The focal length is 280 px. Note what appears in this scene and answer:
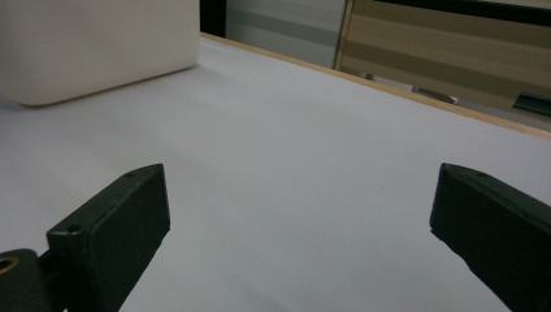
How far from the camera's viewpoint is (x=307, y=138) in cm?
28.8

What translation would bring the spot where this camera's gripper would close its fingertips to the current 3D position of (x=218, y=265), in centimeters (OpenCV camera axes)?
(-4.1, 5.7, 5.0)

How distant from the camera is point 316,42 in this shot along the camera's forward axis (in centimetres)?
148.6

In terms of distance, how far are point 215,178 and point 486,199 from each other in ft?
0.603

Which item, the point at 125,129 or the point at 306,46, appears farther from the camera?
the point at 306,46

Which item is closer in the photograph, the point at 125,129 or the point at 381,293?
the point at 381,293

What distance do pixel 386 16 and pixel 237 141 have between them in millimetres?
1303

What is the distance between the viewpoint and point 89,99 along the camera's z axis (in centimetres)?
32.1

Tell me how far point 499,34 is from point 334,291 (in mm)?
1365

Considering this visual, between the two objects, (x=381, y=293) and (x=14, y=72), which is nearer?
(x=381, y=293)

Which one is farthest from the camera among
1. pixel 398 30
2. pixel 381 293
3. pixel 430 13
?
pixel 398 30

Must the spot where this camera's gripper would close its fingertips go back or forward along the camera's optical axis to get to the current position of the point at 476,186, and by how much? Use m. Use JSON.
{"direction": "back", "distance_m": 0.038}

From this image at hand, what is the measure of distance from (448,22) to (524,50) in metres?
0.287

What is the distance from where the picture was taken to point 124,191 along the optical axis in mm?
73

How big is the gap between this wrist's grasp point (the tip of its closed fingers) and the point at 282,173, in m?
0.125

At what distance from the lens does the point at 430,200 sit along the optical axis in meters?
0.223

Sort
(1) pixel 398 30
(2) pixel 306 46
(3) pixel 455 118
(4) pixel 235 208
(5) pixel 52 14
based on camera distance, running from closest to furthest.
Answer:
(4) pixel 235 208
(5) pixel 52 14
(3) pixel 455 118
(1) pixel 398 30
(2) pixel 306 46

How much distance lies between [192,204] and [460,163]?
25.1 centimetres

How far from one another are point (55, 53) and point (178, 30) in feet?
0.491

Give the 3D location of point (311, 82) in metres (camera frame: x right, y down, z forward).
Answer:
(0.054, -0.108, 0.420)

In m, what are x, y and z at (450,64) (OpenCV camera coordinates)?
(0.765, -0.399, 1.225)

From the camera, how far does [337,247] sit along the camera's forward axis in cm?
17.9

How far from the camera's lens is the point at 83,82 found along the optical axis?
312 mm

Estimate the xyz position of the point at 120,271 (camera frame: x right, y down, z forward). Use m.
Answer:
(-0.037, 0.028, 0.068)

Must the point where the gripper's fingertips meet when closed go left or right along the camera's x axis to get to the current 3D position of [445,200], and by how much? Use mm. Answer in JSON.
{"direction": "right", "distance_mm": 43}

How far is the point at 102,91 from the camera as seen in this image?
0.340 m

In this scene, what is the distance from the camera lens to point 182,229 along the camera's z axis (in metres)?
0.181
